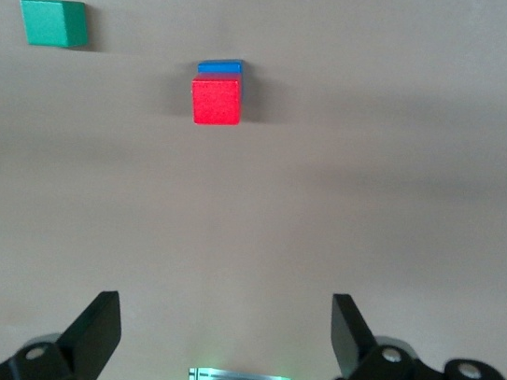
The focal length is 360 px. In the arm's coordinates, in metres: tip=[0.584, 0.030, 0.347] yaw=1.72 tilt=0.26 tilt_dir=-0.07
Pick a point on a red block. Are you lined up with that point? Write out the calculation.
Red block: pixel (217, 91)
Spot straight below the gripper: (257, 121)
Offset right in the picture ≈ -0.039 m
Offset up in the picture ≈ 0.056 m
Picture right, in the arm's axes = (cos(yaw), sin(yaw)) = (cos(1.72), sin(1.72)) = (-0.149, 0.989)
Picture up, in the arm's axes = (-sin(yaw), cos(yaw)) = (-0.989, -0.149)
Move = offset right × picture right + offset up × picture up = -0.039 × (-0.149, 0.989) + 0.056 × (-0.989, -0.149) = (-0.050, -0.047) m
New position = tip + move = (0.584, 0.030) + (-0.050, -0.047) = (0.534, -0.017) m
Distance to move = √((-0.050)² + (-0.047)²) = 0.069 m
Lined up (within 0.02 m)? 0.069 ≥ 0.02, so no
